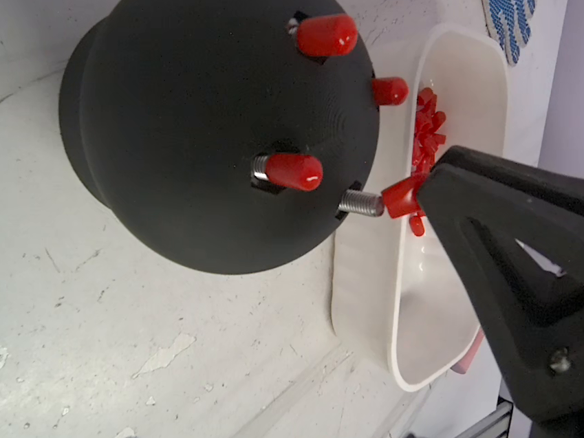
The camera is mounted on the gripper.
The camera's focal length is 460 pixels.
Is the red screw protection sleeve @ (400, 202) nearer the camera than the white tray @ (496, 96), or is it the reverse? the red screw protection sleeve
